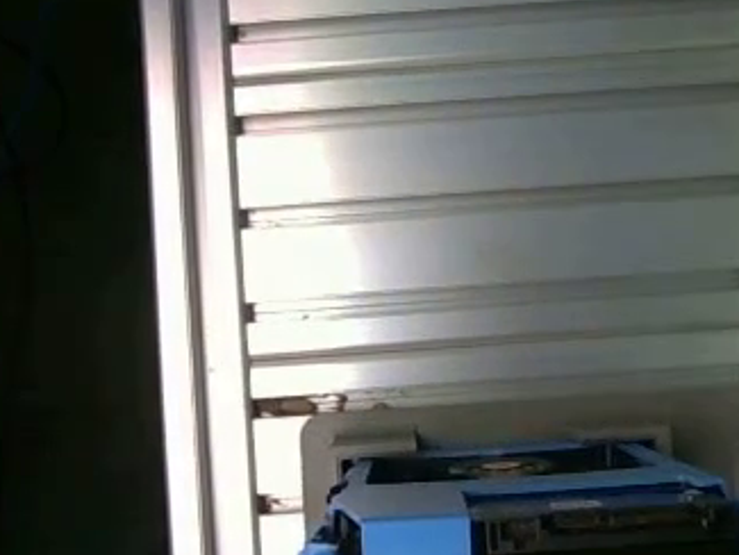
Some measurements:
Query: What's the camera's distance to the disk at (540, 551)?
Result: 21.6 cm or so.
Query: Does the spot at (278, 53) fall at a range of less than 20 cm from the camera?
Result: No.
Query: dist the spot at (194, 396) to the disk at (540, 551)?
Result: Looks like 19.8 cm.
